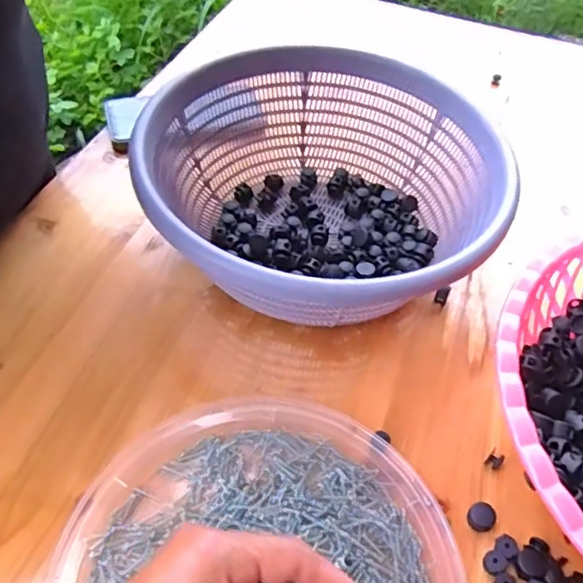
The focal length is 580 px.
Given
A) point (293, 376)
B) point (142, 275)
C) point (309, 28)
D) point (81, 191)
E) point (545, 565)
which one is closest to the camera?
point (545, 565)

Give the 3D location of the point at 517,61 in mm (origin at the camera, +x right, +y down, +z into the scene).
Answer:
(288, -293, 740)

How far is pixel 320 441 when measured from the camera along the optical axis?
0.402m

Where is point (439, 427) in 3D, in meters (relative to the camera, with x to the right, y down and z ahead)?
(0.109, 0.099, 0.426)

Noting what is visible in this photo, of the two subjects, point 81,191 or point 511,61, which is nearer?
point 81,191

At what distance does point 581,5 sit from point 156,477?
254.6 cm

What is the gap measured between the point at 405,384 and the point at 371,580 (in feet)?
0.484

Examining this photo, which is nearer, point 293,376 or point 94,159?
point 293,376

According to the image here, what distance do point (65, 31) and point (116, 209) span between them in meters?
1.892

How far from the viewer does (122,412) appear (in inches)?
16.53

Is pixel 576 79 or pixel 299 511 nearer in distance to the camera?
pixel 299 511

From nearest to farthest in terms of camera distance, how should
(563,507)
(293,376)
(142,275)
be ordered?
(563,507) < (293,376) < (142,275)

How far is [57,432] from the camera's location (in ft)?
1.333

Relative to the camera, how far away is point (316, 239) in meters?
0.518

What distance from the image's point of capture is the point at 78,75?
1.951 m

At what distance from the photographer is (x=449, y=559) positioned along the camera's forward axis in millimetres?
354

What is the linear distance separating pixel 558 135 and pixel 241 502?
549mm

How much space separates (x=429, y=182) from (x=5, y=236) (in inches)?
15.14

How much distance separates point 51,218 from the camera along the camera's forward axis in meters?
0.529

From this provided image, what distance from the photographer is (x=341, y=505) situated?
1.222 ft

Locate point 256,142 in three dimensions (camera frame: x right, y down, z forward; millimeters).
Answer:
(-34, -143, 559)

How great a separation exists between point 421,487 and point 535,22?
2.291 metres

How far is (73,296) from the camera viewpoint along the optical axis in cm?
47.4
